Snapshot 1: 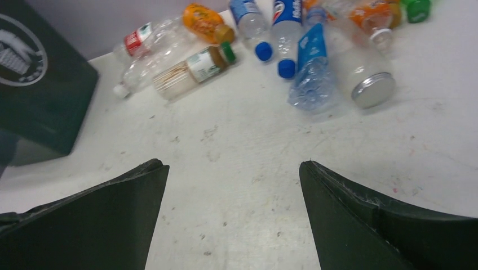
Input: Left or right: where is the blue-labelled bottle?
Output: right
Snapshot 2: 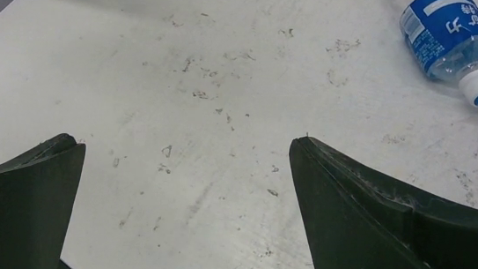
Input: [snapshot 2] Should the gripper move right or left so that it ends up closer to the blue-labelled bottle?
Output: right
